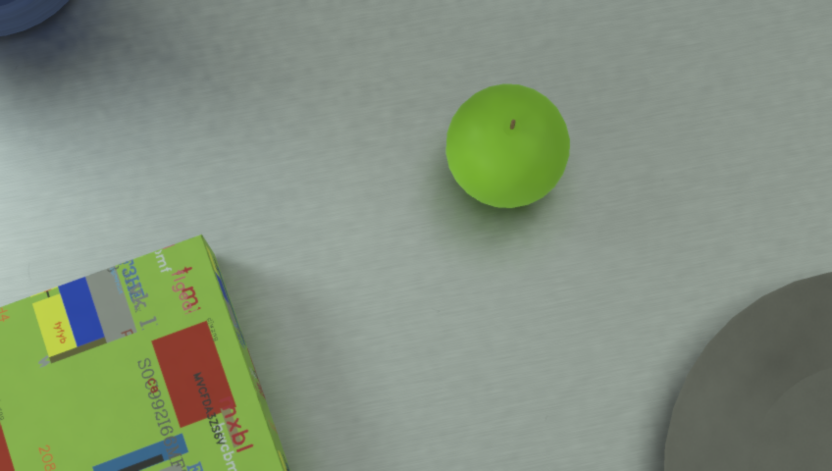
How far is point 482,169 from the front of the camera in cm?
72.4

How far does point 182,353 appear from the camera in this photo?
705 millimetres

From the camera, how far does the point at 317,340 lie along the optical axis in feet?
2.485

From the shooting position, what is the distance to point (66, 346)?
70.5 cm

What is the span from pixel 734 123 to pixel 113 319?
393 mm

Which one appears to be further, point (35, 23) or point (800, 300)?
point (35, 23)

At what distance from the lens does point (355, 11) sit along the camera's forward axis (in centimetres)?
81.0

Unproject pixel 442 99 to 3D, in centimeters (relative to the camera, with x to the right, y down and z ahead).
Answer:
(1.7, -8.5, 79.5)

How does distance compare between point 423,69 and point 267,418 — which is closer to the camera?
point 267,418

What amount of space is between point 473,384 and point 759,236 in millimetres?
197

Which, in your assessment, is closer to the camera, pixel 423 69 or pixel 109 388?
pixel 109 388

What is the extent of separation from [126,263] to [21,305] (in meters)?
0.062

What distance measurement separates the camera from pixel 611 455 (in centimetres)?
74.2

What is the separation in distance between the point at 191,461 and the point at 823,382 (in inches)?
14.45

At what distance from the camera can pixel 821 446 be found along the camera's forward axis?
0.739m

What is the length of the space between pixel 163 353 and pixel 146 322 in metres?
0.020

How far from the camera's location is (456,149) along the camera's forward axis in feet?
2.407

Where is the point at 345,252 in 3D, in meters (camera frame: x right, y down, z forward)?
(-0.042, 0.010, 0.771)

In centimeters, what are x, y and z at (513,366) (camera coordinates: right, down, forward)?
(5.8, 7.7, 75.4)

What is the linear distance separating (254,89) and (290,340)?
6.32 inches

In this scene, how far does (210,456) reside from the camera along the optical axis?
2.267ft
